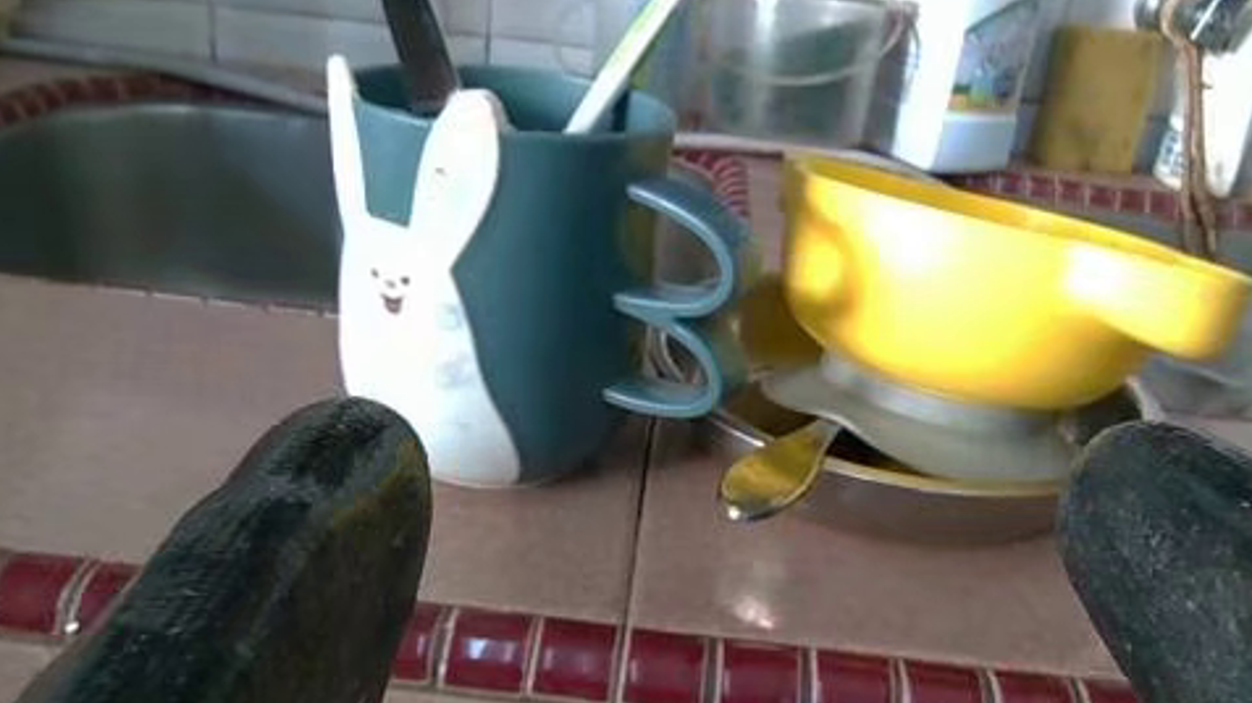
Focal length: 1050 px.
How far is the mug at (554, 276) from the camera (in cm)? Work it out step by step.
Actual size: about 9.6 cm
Edge pixels: (342, 276), (744, 276)
Apparent size = 744 - 342 = 402 px
Distance = focal length * actual size / apparent size = 1050 * 9.6 / 402 = 25.1 cm
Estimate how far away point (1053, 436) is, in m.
0.28
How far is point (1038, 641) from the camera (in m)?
0.25
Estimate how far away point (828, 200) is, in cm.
26.9
